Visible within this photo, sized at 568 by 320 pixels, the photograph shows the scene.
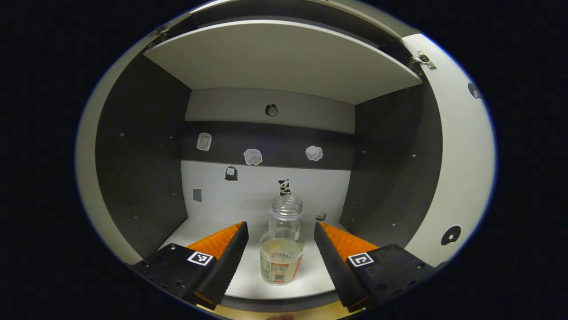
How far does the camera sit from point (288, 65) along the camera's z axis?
20.7 cm

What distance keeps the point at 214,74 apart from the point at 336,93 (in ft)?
0.998

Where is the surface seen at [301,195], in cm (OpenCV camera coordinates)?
(4.8, 10.0, 37.2)

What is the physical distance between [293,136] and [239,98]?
0.598 ft

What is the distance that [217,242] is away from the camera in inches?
3.81

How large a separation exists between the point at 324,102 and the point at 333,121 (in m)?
0.066

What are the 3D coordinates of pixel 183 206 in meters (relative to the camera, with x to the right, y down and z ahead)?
(-0.296, 0.144, 0.324)

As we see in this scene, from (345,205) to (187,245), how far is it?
1.488 feet

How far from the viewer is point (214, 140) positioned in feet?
1.072

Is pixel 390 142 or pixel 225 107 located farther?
pixel 225 107

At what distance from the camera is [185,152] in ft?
1.042

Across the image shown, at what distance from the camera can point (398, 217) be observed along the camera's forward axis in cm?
19.0

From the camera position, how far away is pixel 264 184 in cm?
35.6

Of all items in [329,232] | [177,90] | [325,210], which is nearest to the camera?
[329,232]

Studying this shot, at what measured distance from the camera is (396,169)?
0.220m

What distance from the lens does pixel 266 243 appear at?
0.494 feet

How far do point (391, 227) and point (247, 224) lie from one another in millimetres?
370

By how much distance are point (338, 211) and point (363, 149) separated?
0.748 feet

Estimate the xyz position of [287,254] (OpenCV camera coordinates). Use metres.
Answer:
(0.004, 0.127, 0.139)

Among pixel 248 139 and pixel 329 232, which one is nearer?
pixel 329 232

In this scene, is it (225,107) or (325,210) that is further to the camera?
(325,210)

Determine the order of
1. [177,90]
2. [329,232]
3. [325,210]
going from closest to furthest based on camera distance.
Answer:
[329,232]
[177,90]
[325,210]

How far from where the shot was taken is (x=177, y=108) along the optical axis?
254mm
